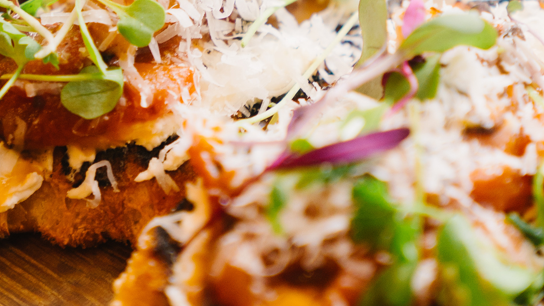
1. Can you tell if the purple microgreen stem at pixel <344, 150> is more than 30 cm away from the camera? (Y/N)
N
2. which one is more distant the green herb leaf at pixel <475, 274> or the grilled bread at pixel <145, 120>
The grilled bread
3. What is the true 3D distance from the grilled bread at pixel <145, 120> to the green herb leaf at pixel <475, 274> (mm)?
56 mm
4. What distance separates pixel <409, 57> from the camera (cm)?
12.1 cm
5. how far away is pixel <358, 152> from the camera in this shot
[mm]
111 mm
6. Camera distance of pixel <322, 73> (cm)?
14.4 cm
